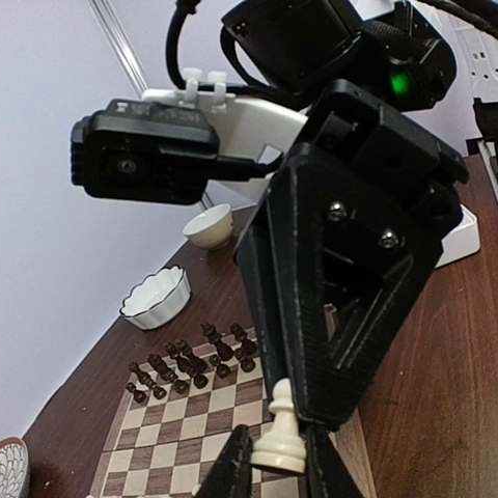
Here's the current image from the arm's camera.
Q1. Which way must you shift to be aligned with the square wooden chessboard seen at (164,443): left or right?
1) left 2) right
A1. 1

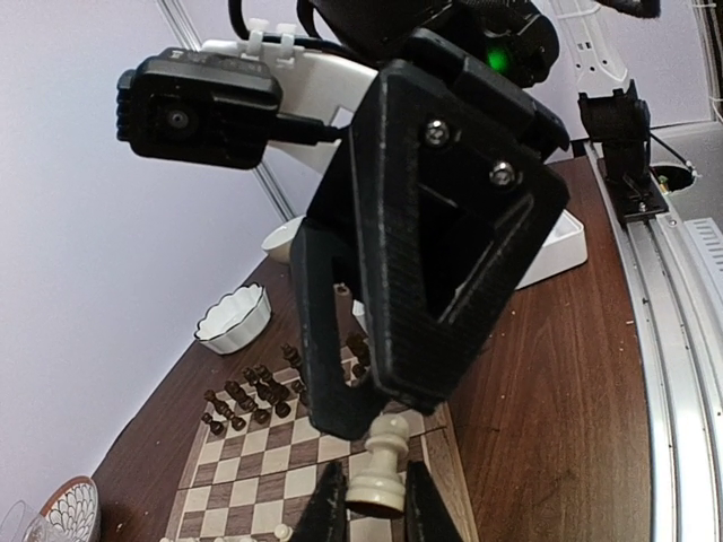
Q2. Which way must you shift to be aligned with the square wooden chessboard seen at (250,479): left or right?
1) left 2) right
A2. 1

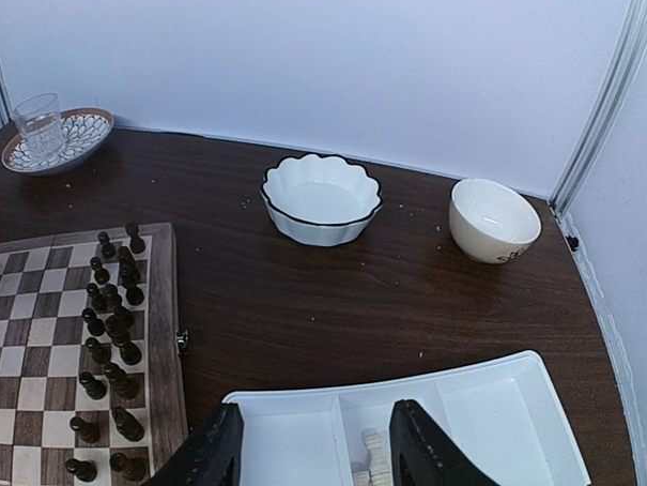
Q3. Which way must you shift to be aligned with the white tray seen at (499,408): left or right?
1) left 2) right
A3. 2

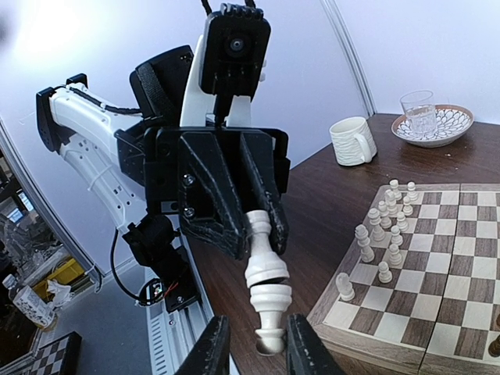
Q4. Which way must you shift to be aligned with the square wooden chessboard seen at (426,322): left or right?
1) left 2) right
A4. 2

